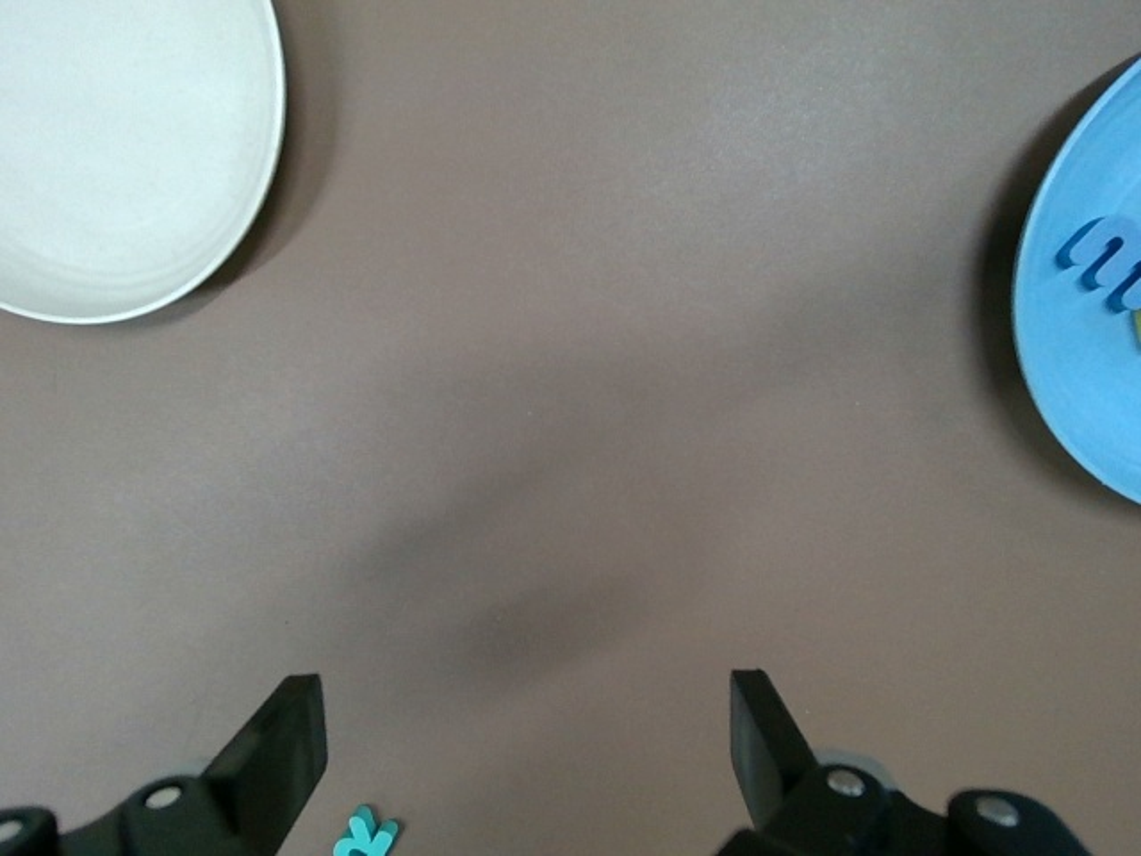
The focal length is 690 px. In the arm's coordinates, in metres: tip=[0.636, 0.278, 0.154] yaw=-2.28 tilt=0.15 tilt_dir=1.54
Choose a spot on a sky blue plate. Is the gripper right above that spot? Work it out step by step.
Sky blue plate: at (1079, 254)
Where the gripper would land: (586, 491)
Gap right in the picture ≈ 0.195 m
Gap up in the picture ≈ 0.103 m
Picture right, in the arm's axes = (cos(yaw), sin(yaw)) = (cos(-2.28), sin(-2.28)) = (-0.651, -0.759)
Picture up, in the arm's axes = (-sin(yaw), cos(yaw)) = (0.759, -0.651)
Move = gap right × picture right + gap up × picture up = 0.195 × (-0.651, -0.759) + 0.103 × (0.759, -0.651) = (-0.049, -0.215) m
New position = tip + move = (0.636, 0.278) + (-0.049, -0.215) = (0.587, 0.063) m
Length of the move = √((-0.049)² + (-0.215)²) = 0.221 m
Lined up (within 0.02 m)? 0.221 ≥ 0.02, so no
